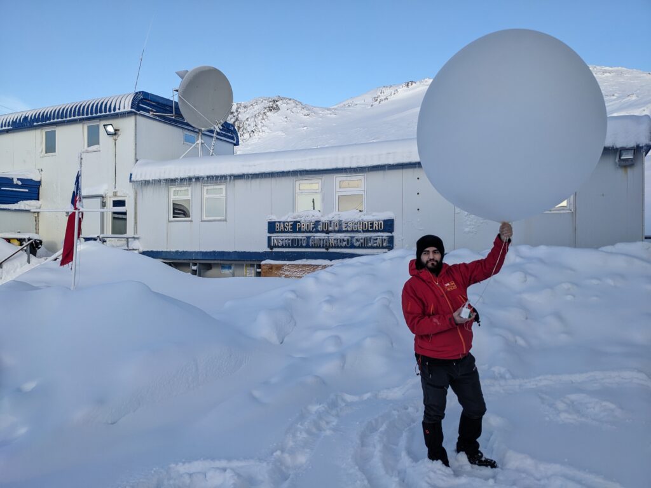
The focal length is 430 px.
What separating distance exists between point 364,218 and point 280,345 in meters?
5.21

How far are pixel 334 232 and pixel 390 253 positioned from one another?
7.49 ft

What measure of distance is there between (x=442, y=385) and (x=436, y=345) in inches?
10.4

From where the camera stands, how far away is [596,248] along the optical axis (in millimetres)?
7641

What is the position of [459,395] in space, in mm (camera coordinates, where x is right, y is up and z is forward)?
(910, -1031, 2920)

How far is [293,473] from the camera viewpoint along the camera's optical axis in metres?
2.82

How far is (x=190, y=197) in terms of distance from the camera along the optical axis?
1162cm

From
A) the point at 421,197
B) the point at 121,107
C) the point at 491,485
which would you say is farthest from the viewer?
the point at 121,107

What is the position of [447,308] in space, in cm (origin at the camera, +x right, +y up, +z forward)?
(82, -43, 286)

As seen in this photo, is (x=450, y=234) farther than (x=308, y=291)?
Yes

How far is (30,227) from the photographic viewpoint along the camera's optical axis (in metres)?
14.9

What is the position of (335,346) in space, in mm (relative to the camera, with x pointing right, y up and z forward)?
(123, -1204, 5035)

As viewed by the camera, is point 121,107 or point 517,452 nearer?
point 517,452

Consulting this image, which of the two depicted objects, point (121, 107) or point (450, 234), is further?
point (121, 107)

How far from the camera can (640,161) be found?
26.2 feet

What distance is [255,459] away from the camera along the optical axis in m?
2.93

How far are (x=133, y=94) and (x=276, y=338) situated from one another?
1151 cm

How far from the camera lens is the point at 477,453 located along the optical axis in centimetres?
290

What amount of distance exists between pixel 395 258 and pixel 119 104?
10.9 meters

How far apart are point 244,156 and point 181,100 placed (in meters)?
3.74

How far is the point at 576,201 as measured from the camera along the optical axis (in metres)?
8.45

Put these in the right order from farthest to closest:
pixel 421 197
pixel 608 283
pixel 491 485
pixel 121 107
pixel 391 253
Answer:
pixel 121 107 > pixel 421 197 > pixel 391 253 > pixel 608 283 > pixel 491 485

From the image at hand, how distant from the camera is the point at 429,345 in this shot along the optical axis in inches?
112
